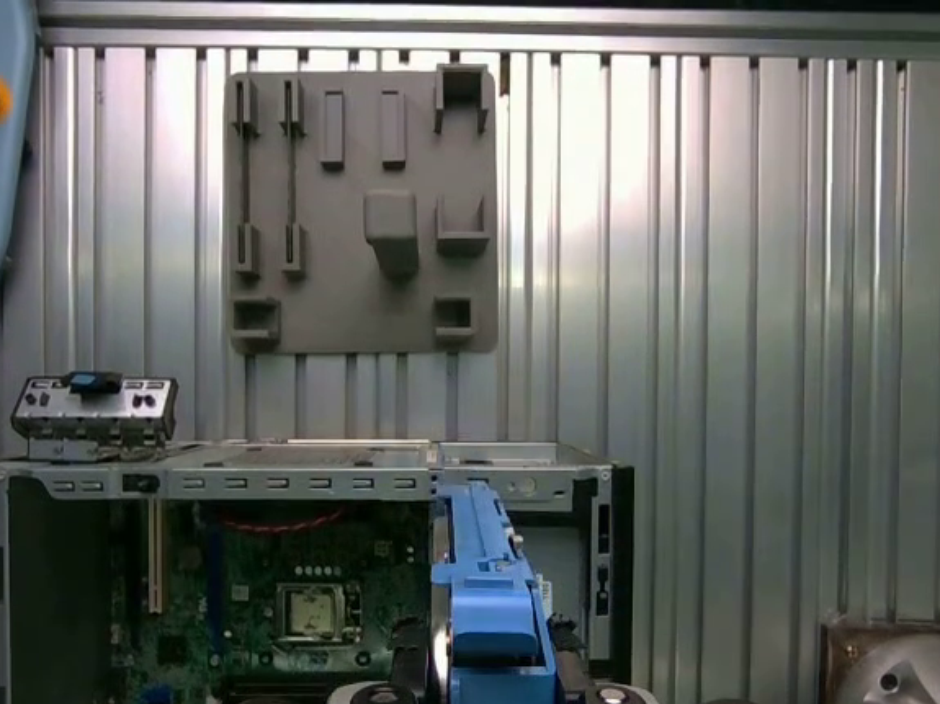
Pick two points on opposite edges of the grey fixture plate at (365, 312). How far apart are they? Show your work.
True size ≈ 21.8 cm
Edge pixels: (361, 71), (361, 351)
Size in the image = 351 - 71 = 280 px
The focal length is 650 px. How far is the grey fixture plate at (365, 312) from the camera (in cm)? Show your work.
Depth = focal length × true size / size in the image = 650 × 21.8 / 280 = 50.6 cm
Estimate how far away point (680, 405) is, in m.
0.515
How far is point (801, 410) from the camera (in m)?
0.517
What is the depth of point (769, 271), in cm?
51.6
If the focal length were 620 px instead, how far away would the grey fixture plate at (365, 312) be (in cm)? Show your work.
Depth = focal length × true size / size in the image = 620 × 21.8 / 280 = 48.3 cm
